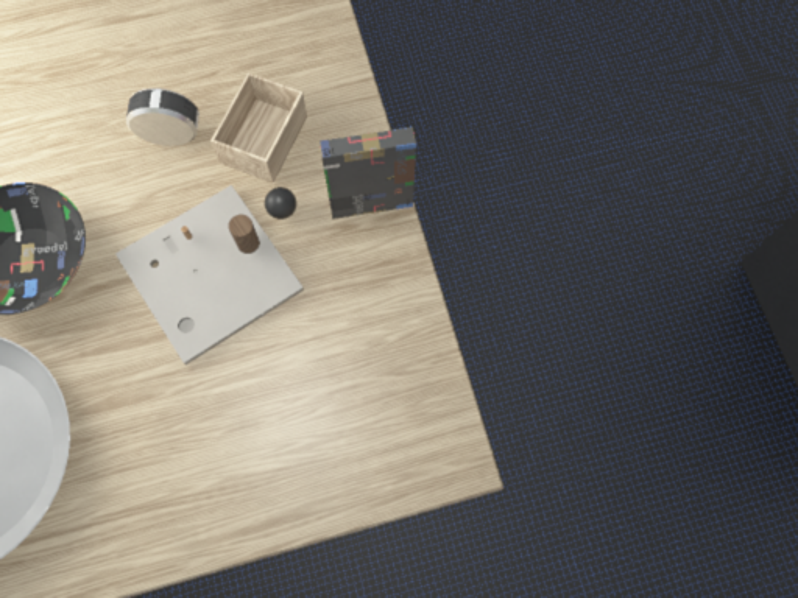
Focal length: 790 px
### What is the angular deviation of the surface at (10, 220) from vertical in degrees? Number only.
47

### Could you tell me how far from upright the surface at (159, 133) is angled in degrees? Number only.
0

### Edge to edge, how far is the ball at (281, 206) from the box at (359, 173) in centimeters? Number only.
4.0

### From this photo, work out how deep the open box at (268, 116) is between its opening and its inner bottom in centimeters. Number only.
5.3

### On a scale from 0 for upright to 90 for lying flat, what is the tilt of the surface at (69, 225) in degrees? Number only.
43

